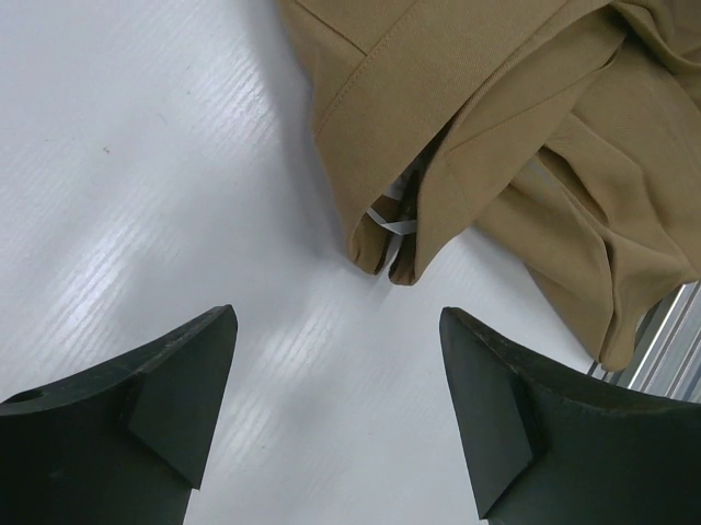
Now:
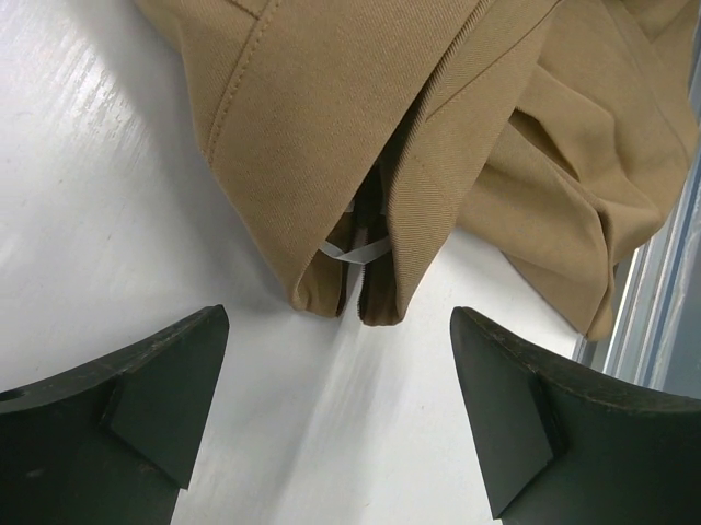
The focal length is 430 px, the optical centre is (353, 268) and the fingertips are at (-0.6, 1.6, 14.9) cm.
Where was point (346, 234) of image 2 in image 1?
[392, 211]
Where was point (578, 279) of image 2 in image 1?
[585, 298]
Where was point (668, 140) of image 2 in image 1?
out of view
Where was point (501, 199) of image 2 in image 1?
[524, 217]
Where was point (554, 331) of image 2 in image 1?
[568, 350]
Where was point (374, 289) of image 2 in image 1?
[404, 257]
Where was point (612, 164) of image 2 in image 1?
[645, 213]
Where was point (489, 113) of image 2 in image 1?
[517, 145]
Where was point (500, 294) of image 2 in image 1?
[518, 303]
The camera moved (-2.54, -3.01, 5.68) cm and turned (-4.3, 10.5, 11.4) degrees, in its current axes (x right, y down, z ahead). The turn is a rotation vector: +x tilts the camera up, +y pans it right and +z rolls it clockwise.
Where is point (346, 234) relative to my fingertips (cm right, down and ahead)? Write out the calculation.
Same point in image 1: (392, 211)
Lens distortion: small
With the camera's turn undone = (392, 211) rotated by (4.3, -10.5, -11.4) degrees = (298, 179)
Parallax in y = 179 - 234 = -55 px
Pixels from centre = 179 - 268 = -89 px
Depth = (focal length × move down - pixels from centre × move ahead) / parallax = (430 × (-3.01) - (-89) × 5.68) / (-55) = (-1294.3 - (-505.52)) / (-55) = -788.78 / (-55) = 14.3 cm
Right of the camera = (x - centre x) × depth / focal length = (346 - 353) × 14.3 / 430 = -0.2 cm
Down from the camera = (y - centre y) × depth / focal length = (234 - 268) × 14.3 / 430 = -1.1 cm
Offset = (right, down, depth) - fingertips = (-0.2, -1.1, 14.3) - (-0.6, 1.6, 14.9) = (0.4, -2.7, -0.6) cm
Would the fingertips close on that exact spot? no
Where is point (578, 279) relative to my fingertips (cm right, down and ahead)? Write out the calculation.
Same point in image 1: (585, 298)
Lens distortion: small
With the camera's turn undone = (585, 298) rotated by (4.3, -10.5, -11.4) degrees = (490, 229)
Parallax in x = 490 - 578 = -88 px
Pixels from centre = 490 - 353 = 137 px
Depth = (focal length × move right - pixels from centre × move ahead) / parallax = (430 × (-2.54) - 137 × 5.68) / (-88) = (-1092.2 - 778.16) / (-88) = -1870.36 / (-88) = 21.3 cm
Right of the camera = (x - centre x) × depth / focal length = (578 - 353) × 21.3 / 430 = 11.1 cm
Down from the camera = (y - centre y) × depth / focal length = (279 - 268) × 21.3 / 430 = 0.5 cm
Offset = (right, down, depth) - fingertips = (11.1, 0.5, 21.3) - (-0.6, 1.6, 14.9) = (11.7, -1.1, 6.4) cm
Would the fingertips close on that exact spot? no
